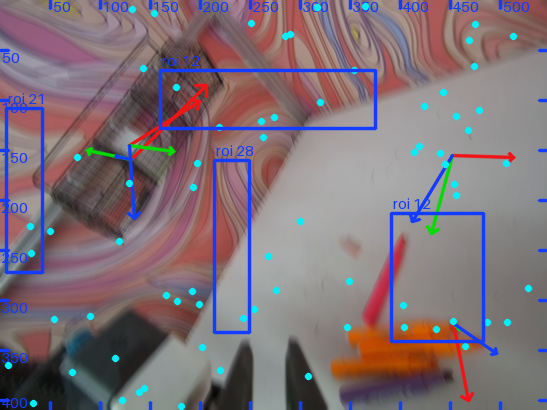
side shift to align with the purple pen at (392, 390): 13.3 cm right
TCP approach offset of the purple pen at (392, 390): 9.8 cm
